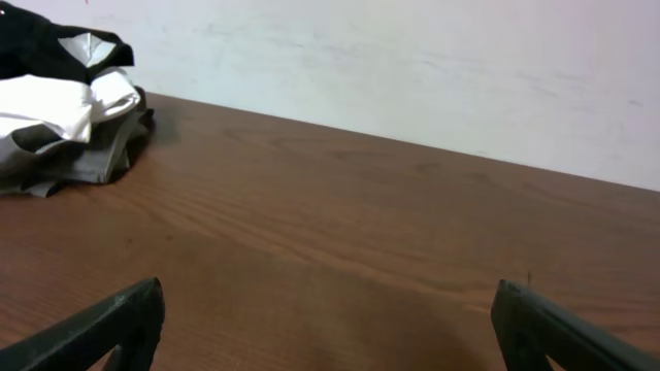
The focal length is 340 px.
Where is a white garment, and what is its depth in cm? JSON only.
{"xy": [65, 104], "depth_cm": 38.0}
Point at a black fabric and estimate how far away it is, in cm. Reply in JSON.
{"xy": [33, 53], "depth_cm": 39.2}
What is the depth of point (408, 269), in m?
0.34
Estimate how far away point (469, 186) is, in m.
0.50
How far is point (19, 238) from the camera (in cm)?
33.4
